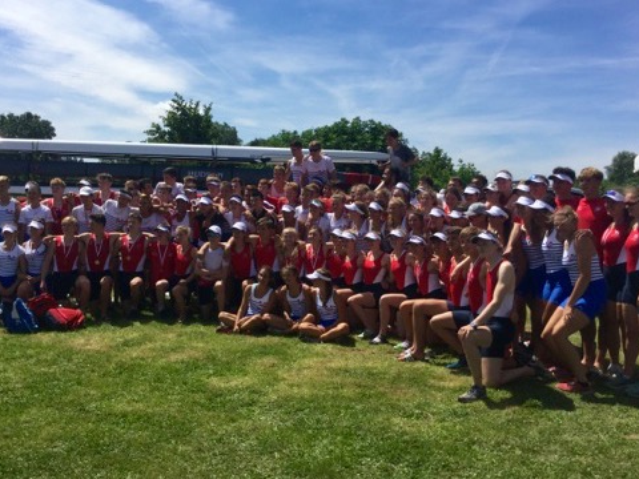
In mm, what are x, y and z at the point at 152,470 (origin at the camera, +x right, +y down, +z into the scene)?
(-1078, 1490, 3839)

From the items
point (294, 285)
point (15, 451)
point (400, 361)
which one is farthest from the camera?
point (294, 285)

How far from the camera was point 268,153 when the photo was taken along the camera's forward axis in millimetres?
19090

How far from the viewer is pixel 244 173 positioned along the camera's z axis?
19946 mm

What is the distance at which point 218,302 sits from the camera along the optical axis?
8341 mm

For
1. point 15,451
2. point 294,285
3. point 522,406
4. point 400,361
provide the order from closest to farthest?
point 15,451 < point 522,406 < point 400,361 < point 294,285

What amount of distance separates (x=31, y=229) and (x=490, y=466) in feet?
23.0

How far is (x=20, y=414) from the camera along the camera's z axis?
4.70m

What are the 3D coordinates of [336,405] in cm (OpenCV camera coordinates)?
(14, 138, 503)

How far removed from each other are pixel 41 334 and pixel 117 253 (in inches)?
73.1

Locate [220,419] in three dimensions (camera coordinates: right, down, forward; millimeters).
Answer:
(-779, 1416, 4691)

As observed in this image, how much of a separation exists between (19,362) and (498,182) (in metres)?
5.89

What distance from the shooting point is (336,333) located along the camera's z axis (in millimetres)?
7162

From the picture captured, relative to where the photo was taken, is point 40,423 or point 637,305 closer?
point 40,423

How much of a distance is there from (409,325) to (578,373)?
76.0 inches

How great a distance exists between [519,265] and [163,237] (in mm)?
5004

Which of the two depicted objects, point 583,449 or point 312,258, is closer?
point 583,449

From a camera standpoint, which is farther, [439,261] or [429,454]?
[439,261]

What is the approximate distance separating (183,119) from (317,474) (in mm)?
37119

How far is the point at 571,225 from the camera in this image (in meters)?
5.42

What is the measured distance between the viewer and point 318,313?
7.49 metres

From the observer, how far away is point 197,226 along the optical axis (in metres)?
9.38

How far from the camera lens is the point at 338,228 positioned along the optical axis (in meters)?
8.42
